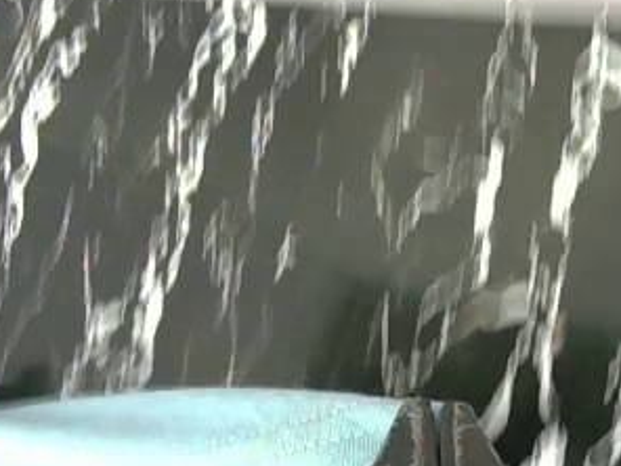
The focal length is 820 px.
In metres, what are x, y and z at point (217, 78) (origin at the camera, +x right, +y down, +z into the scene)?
(-0.047, -0.081, 0.458)

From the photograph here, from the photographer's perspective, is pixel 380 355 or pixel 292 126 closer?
pixel 380 355

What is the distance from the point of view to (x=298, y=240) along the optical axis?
1.286 ft

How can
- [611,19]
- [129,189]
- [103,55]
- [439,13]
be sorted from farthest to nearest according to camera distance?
[103,55]
[129,189]
[439,13]
[611,19]

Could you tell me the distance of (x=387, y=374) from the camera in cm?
34.2

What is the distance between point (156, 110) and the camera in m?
0.478

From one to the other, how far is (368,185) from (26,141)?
25.2 cm

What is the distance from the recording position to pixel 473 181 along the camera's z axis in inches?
13.73

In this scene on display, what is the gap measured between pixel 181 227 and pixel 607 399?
0.783 ft

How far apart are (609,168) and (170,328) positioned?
225 mm

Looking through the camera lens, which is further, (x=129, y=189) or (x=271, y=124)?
(x=129, y=189)

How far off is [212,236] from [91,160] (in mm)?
111

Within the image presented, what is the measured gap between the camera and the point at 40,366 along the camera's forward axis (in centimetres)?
46.5

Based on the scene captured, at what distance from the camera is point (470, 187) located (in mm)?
349

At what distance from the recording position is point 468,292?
13.08 inches

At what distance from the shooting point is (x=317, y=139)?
1.330ft

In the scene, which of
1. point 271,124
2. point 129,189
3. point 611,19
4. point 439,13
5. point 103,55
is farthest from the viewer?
point 103,55

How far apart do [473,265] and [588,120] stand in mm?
76

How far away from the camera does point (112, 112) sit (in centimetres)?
49.9

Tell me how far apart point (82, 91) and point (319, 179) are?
193mm

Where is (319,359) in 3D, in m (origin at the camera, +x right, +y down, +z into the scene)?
(0.005, 0.056, 0.364)

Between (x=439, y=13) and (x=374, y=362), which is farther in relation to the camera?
(x=439, y=13)

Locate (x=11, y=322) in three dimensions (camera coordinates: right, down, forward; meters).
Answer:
(-0.165, 0.051, 0.490)
